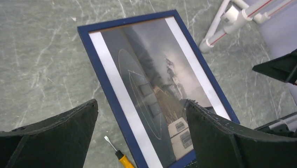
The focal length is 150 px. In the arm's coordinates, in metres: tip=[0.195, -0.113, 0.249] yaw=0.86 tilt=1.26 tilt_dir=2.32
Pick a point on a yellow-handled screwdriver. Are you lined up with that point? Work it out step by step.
Yellow-handled screwdriver: at (119, 154)
Going straight down, the gripper lands at: (111, 124)
Offset right in the picture ≈ 0.022 m
Offset up in the picture ≈ -0.063 m
Picture right, in the arm's axes = (cos(yaw), sin(yaw)) = (cos(0.86), sin(0.86)) = (0.652, 0.758)
Picture up, in the arm's axes = (-sin(yaw), cos(yaw)) = (-0.758, 0.652)
Move = offset right · picture right + offset up · picture up = 0.022 · (0.652, 0.758) + (-0.063) · (-0.758, 0.652) = (0.062, -0.024) m
New position = tip + move = (0.195, -0.113) + (0.062, -0.024) = (0.257, -0.137) m
Distance to move = √(0.062² + (-0.024)²) = 0.066 m
Lined up (within 0.02 m)? 0.066 ≥ 0.02, so no
